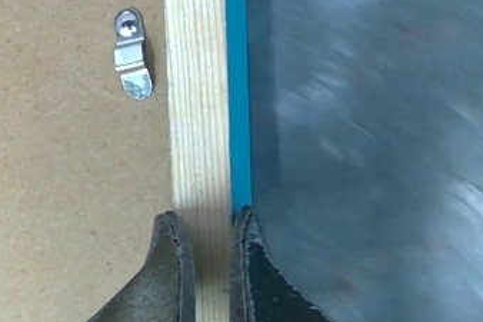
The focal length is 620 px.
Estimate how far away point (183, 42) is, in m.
0.150
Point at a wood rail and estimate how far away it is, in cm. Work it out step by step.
Position in the image: (195, 27)
Endpoints: (170, 158), (228, 156)
Size in pixels = sqrt((228 - 170)^2 + (158 - 156)^2) = 58 px
Real size: about 1.5 cm
Distance from the camera = focal length * real size / size in pixels = 620 * 1.5 / 58 = 16.0 cm
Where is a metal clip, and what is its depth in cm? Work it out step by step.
Position in the image: (132, 56)
Endpoints: (123, 11), (138, 99)
Size in pixels = sqrt((138 - 123)^2 + (99 - 11)^2) = 89 px
Real size: about 2.4 cm
Distance from the camera = focal length * real size / size in pixels = 620 * 2.4 / 89 = 16.7 cm
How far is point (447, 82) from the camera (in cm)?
14.5
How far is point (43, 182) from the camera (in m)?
0.179
